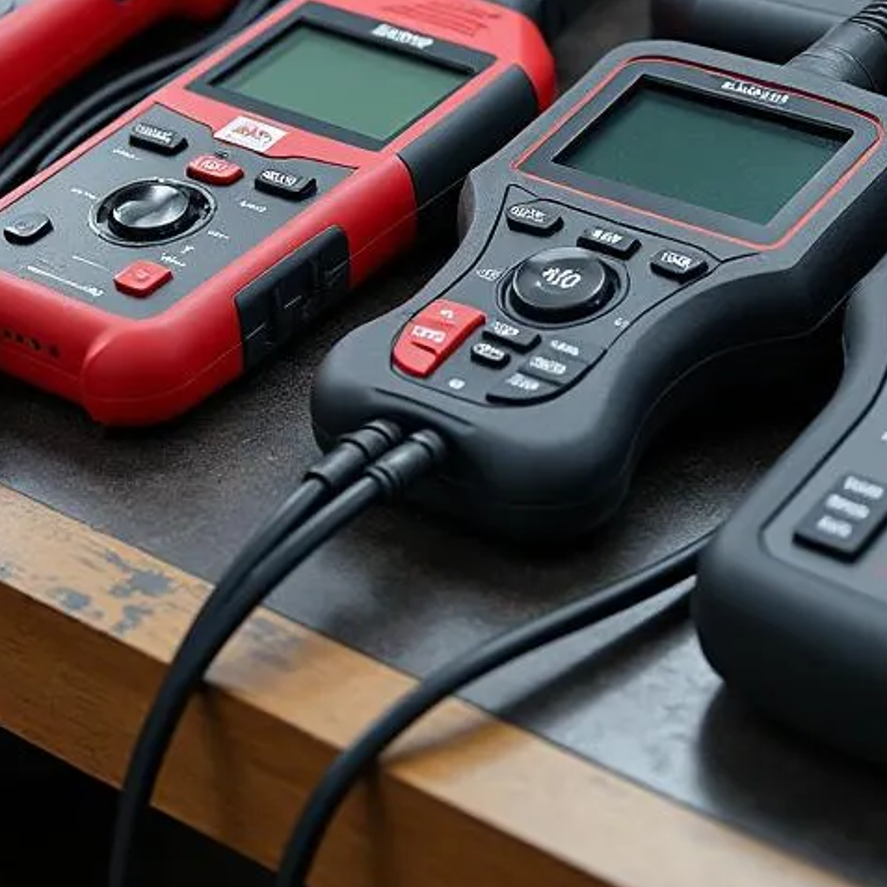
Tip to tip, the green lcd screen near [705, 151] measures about 5.1 cm.
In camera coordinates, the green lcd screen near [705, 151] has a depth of 77.7 cm.
